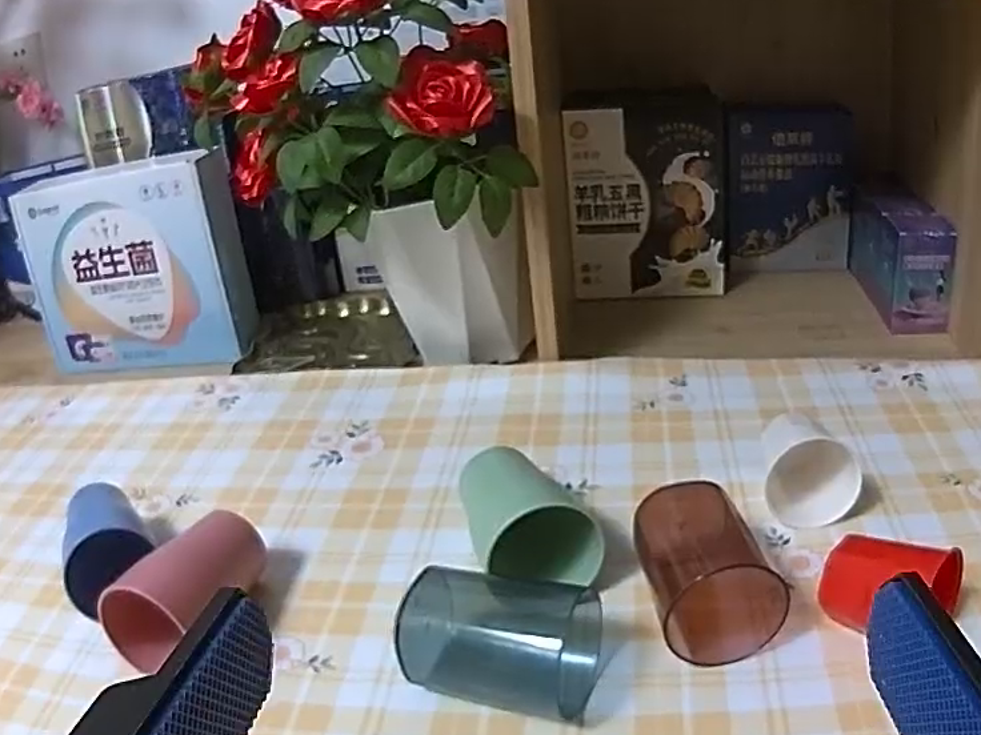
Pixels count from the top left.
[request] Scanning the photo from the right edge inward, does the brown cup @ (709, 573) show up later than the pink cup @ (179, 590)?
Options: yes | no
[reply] no
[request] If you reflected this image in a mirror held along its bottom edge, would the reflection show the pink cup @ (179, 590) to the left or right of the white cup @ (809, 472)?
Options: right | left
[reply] left
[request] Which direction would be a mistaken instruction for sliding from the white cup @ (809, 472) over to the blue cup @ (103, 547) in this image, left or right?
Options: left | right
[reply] right
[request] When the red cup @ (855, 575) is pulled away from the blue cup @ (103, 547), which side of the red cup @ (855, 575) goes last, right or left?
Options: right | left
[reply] left
